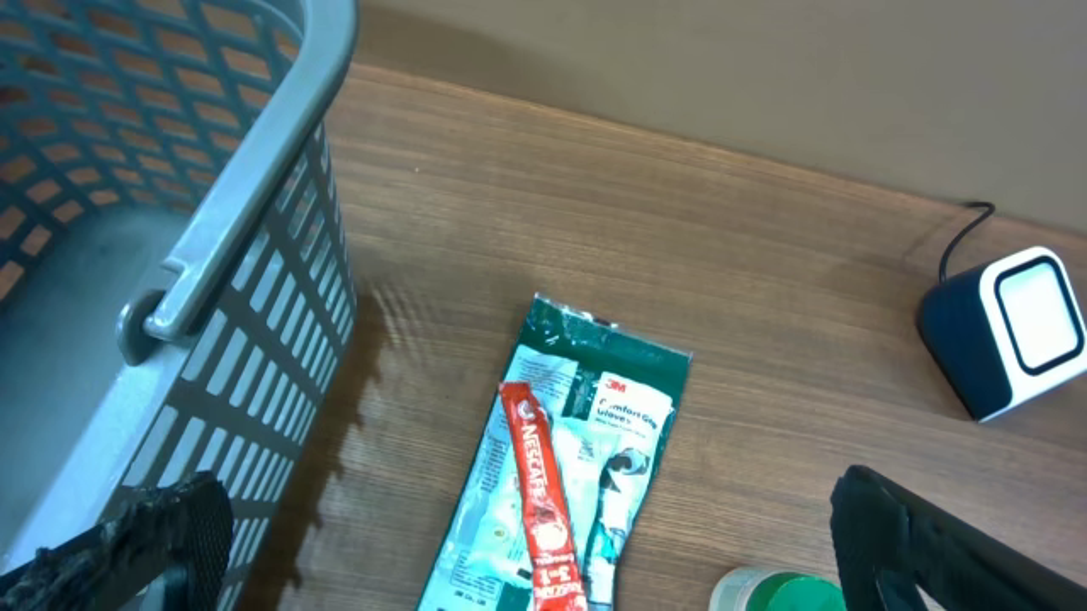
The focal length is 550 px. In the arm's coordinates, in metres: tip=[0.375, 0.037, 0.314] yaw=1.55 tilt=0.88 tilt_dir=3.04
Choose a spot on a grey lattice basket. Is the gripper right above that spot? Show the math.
Grey lattice basket: at (179, 289)
Going straight down, the gripper lands at: (499, 537)
Offset right in the image ≈ -0.096 m
Offset up in the image ≈ 0.057 m
Image right, in the arm's axes = (cos(yaw), sin(yaw)) = (cos(1.55), sin(1.55)) = (0.021, 1.000)
Image up, in the arm's axes = (-sin(yaw), cos(yaw)) = (-1.000, 0.021)
Move = offset right × image right + offset up × image up = -0.096 × (0.021, 1.000) + 0.057 × (-1.000, 0.021) = (-0.059, -0.095) m
Goal = tip + move = (0.375, 0.037) + (-0.059, -0.095) = (0.316, -0.058) m
Distance to move = √((-0.059)² + (-0.095)²) = 0.112 m
Lined up (within 0.02 m)? 0.112 ≥ 0.02, so no
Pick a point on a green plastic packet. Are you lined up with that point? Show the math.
Green plastic packet: at (605, 375)
Going straight down, the gripper lands at: (499, 537)
Offset right in the image ≈ 0.079 m
Offset up in the image ≈ 0.120 m
Image right, in the arm's axes = (cos(yaw), sin(yaw)) = (cos(1.55), sin(1.55)) = (0.021, 1.000)
Image up, in the arm's axes = (-sin(yaw), cos(yaw)) = (-1.000, 0.021)
Move = offset right × image right + offset up × image up = 0.079 × (0.021, 1.000) + 0.120 × (-1.000, 0.021) = (-0.118, 0.082) m
Goal = tip + move = (0.375, 0.037) + (-0.118, 0.082) = (0.257, 0.119) m
Distance to move = √((-0.118)² + 0.082²) = 0.144 m
Lined up (within 0.02 m)? 0.144 ≥ 0.02, so no
